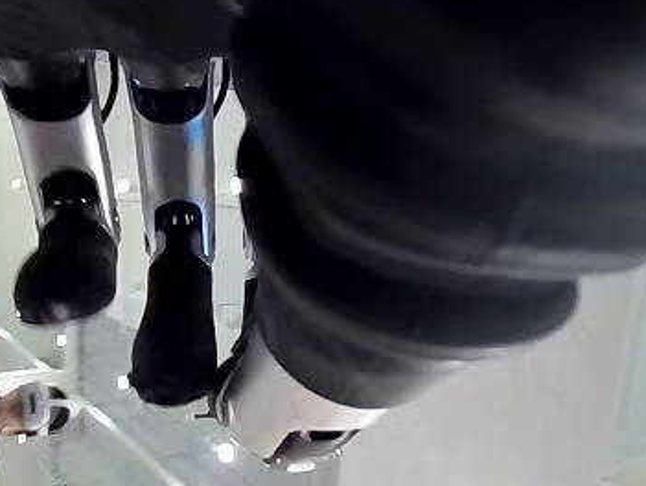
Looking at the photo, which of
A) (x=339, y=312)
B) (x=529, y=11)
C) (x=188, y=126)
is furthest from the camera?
(x=188, y=126)

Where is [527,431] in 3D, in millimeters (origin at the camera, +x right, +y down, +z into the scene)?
(452, 424, 1271)

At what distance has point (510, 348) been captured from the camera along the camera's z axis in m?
0.083

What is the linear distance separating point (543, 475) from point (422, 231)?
150.4 cm

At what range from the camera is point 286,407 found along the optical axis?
0.144 metres

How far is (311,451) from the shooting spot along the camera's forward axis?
153mm

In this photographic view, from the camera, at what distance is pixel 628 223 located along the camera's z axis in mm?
70

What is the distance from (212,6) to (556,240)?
0.061 meters

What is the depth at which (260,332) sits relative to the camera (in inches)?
4.60

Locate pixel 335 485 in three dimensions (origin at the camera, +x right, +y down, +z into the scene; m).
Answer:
(0.023, 0.387, 0.867)

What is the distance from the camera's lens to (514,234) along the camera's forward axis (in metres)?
0.074

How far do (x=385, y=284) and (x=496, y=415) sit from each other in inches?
46.57

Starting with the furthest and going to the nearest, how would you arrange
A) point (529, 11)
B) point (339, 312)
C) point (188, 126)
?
point (188, 126) > point (339, 312) > point (529, 11)

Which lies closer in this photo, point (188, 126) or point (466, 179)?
point (466, 179)

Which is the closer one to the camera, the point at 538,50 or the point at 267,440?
the point at 538,50

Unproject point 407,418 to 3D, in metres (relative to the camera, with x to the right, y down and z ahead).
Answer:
(0.147, 0.306, 0.965)

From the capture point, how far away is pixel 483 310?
0.081 metres

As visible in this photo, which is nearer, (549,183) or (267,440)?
(549,183)

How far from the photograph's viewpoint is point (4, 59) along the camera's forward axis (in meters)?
0.126

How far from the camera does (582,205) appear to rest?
70 millimetres

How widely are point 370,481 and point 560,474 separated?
29.54 inches

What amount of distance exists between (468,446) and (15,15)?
114.9 cm

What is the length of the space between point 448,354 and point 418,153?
2.9 cm
